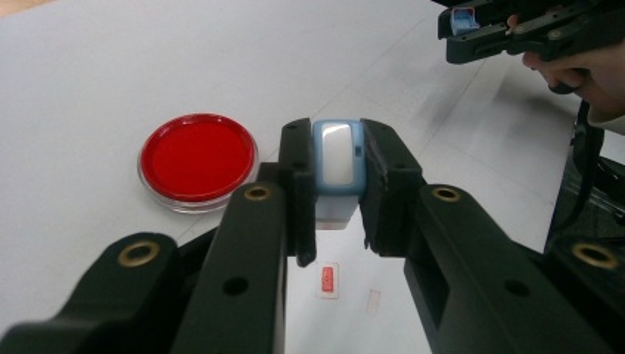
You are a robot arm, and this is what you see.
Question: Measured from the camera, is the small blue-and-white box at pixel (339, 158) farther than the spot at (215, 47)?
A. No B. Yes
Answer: A. No

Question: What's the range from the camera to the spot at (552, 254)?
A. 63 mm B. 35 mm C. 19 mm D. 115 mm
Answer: A. 63 mm

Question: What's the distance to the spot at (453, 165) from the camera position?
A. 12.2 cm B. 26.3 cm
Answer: B. 26.3 cm

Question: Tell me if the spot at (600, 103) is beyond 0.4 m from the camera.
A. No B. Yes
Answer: A. No

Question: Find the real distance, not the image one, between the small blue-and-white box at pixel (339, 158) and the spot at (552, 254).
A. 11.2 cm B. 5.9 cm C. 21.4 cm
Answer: B. 5.9 cm

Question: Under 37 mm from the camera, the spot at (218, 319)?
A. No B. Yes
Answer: A. No

